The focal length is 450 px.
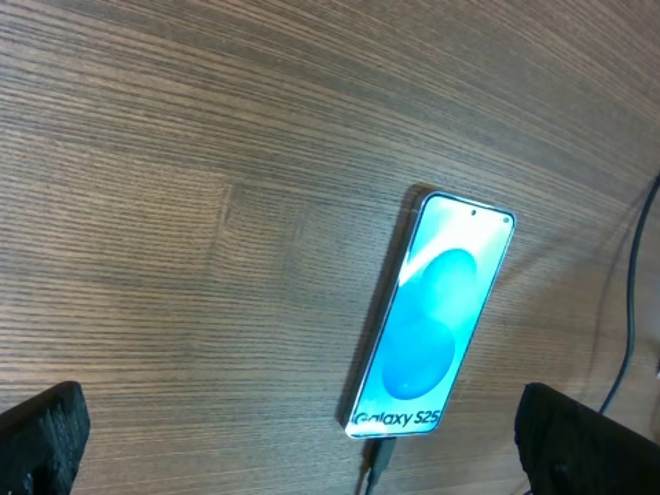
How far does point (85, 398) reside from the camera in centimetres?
18.1

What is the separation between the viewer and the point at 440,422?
0.977ft

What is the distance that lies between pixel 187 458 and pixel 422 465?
166 millimetres

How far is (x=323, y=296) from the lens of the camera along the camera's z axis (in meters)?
0.22

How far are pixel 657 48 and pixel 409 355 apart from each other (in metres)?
0.24

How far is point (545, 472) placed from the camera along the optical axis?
3.40 inches

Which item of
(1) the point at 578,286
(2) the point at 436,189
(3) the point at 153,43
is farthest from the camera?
(1) the point at 578,286

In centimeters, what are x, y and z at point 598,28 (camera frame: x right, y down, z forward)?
(14.8, -12.1, 25.2)

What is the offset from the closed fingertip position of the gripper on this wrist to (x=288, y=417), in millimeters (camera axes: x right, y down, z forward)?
(-17, 56, 140)

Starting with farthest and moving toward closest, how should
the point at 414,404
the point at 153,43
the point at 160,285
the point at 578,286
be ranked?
the point at 578,286 → the point at 414,404 → the point at 160,285 → the point at 153,43

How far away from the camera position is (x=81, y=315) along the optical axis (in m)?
0.17

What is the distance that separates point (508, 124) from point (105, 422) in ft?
0.81

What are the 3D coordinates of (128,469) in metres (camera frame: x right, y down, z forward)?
(-0.093, 0.103, 0.200)

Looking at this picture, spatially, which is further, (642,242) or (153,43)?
(642,242)

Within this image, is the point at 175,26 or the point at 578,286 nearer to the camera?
the point at 175,26

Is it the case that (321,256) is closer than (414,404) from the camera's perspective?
Yes

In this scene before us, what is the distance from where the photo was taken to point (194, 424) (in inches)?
8.24

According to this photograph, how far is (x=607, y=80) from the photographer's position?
0.882 ft

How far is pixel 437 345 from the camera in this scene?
10.16 inches

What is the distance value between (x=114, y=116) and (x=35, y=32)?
3.3 centimetres

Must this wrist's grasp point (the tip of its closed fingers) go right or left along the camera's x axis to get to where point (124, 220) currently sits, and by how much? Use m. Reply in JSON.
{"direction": "left", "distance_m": 0.073}

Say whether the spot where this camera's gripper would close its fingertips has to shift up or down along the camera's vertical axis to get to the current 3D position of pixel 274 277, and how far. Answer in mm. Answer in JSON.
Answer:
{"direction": "up", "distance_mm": 20}

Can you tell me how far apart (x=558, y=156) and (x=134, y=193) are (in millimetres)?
236

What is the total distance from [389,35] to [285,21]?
49mm

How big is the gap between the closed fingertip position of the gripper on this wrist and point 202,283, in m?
0.11

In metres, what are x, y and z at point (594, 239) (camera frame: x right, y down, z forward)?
(0.181, -0.005, 0.314)

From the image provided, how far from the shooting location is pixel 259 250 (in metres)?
0.20
